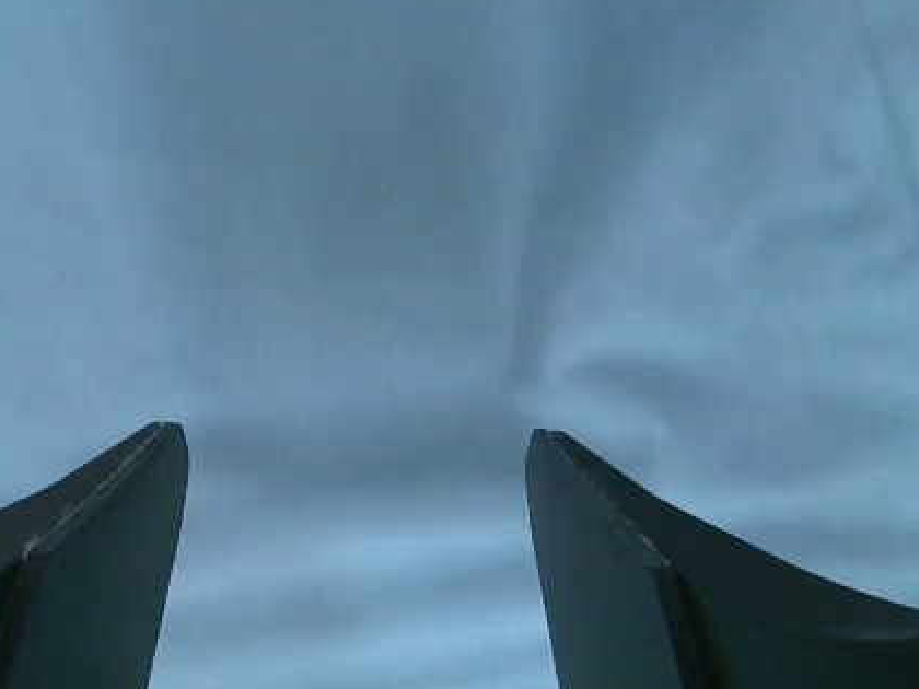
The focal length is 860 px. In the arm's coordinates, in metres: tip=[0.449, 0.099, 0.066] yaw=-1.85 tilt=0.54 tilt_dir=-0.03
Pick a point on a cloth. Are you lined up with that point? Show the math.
Cloth: at (366, 149)
Spot straight below the gripper: (386, 346)
Offset right in the picture ≈ -0.005 m
Offset up in the picture ≈ 0.044 m
Picture right, in the arm's axes = (cos(yaw), sin(yaw)) = (cos(-1.85), sin(-1.85)) = (-0.276, -0.961)
Picture up, in the arm's axes = (-sin(yaw), cos(yaw)) = (0.961, -0.276)
Move = offset right * picture right + offset up * picture up = -0.005 * (-0.276, -0.961) + 0.044 * (0.961, -0.276) = (0.044, -0.007) m
Target = tip + move = (0.449, 0.099) + (0.044, -0.007) = (0.493, 0.092) m
Length of the move = sqrt(0.044^2 + (-0.007)^2) = 0.045 m
Lined up (within 0.02 m)? 0.045 >= 0.02, so no
